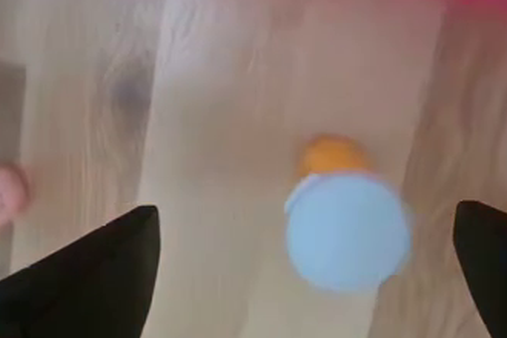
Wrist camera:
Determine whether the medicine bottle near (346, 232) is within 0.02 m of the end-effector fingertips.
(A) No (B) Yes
B
